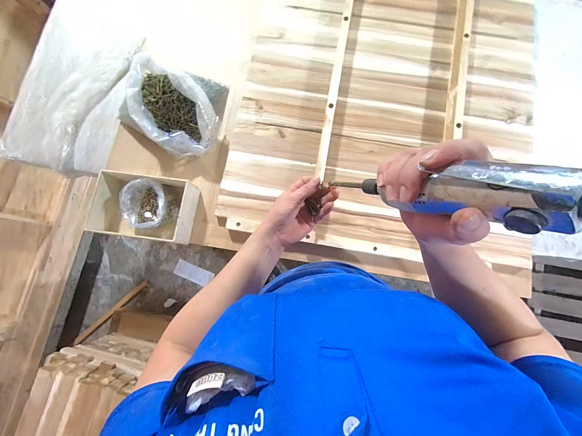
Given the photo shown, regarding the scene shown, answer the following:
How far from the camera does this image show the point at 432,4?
65.6cm

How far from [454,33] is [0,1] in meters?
1.619

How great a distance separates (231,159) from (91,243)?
1.137 m

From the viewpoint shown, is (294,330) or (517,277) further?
(517,277)

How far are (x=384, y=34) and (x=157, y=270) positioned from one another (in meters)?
1.391

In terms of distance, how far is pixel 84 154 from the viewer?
679 mm

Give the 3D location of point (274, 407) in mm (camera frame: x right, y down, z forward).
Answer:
(-11, 123, 162)

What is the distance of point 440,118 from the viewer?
0.601 metres

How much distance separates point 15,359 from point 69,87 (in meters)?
1.122

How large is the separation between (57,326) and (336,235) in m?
1.376

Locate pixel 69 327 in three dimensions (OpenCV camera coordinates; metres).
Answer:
(-1.045, 0.515, 1.182)

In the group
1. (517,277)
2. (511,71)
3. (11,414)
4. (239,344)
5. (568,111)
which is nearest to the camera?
(239,344)

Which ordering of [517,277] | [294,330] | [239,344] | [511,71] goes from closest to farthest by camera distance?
[239,344], [294,330], [517,277], [511,71]

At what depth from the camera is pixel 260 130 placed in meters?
0.601

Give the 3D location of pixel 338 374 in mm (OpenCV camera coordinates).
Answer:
(34, 114, 183)

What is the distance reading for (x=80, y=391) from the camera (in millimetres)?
747

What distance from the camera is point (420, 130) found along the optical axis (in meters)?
0.600

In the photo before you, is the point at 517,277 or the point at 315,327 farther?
the point at 517,277

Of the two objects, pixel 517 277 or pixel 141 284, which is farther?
pixel 141 284

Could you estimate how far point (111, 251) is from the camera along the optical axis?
1.330m

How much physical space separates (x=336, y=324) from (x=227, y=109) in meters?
0.585

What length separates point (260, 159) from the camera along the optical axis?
1.952 ft

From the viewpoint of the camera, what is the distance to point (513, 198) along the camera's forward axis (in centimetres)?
15.4
